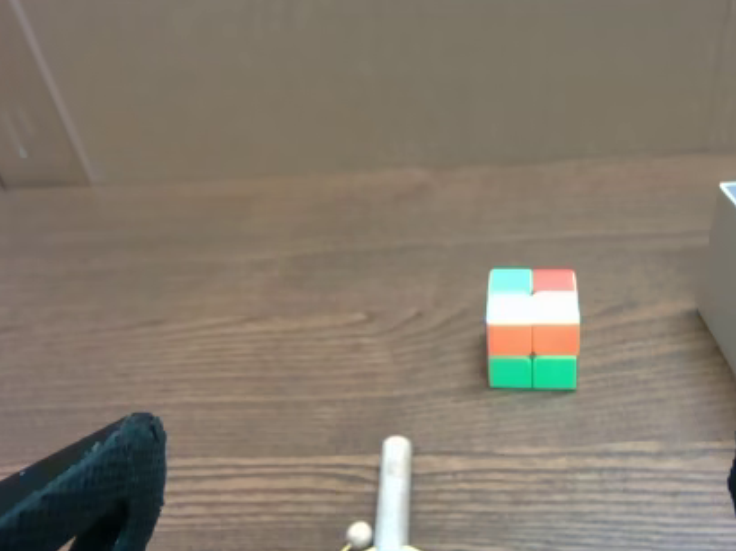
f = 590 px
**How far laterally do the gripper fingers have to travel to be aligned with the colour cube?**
43 mm right

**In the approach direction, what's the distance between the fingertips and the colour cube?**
204 mm

